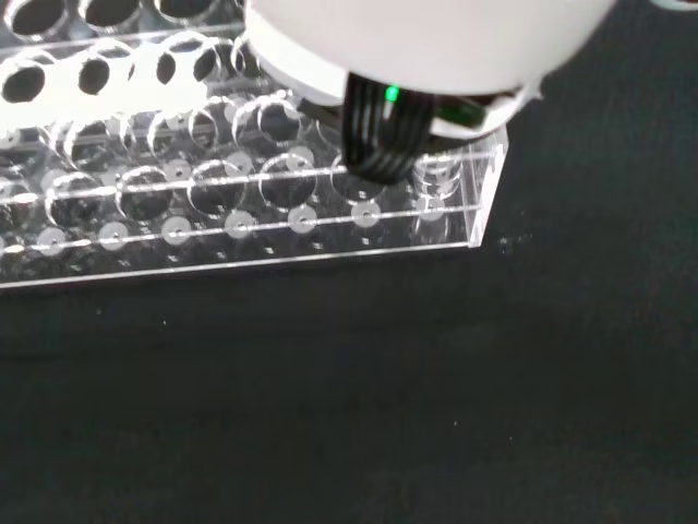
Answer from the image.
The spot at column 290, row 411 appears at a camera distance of 23.2 cm.
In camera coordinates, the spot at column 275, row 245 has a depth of 25.1 cm.
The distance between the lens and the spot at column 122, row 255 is 25.4 cm.
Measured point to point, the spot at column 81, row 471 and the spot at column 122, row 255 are 7.8 cm apart.
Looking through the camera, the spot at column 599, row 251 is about 24.2 cm away.
